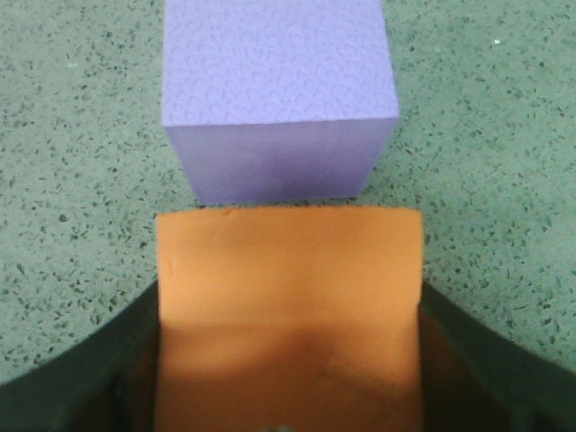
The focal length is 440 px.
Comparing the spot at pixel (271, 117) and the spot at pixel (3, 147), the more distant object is the spot at pixel (3, 147).
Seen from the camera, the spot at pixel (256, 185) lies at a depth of 15.2 centimeters.
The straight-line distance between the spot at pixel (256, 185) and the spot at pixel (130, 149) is 5.7 centimeters.
